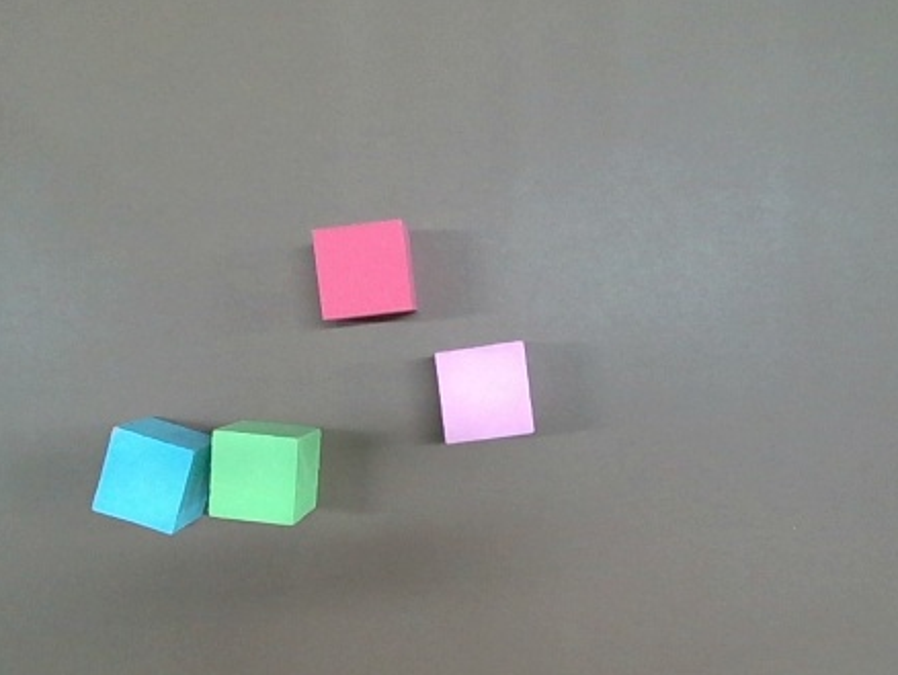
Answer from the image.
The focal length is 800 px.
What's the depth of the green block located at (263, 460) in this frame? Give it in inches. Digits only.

20.9

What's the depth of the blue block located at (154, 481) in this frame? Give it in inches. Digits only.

21.0

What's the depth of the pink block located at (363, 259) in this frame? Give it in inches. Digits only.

20.6

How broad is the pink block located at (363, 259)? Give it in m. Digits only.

0.061

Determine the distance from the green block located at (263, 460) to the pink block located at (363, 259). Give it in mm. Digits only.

149

